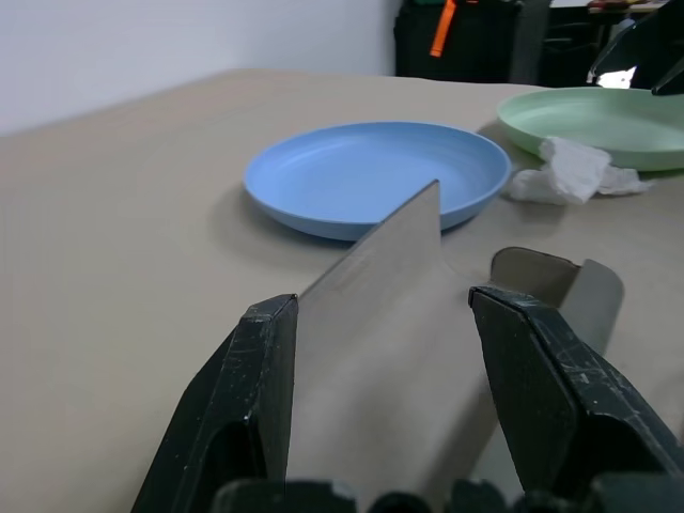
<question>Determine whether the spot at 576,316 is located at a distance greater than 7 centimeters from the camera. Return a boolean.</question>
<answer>true</answer>
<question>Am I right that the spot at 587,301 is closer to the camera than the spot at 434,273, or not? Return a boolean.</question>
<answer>true</answer>
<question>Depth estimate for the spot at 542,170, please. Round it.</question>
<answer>28 centimeters</answer>
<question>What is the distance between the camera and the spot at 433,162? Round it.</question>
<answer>35 centimeters</answer>
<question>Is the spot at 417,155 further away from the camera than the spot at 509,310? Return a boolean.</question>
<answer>true</answer>
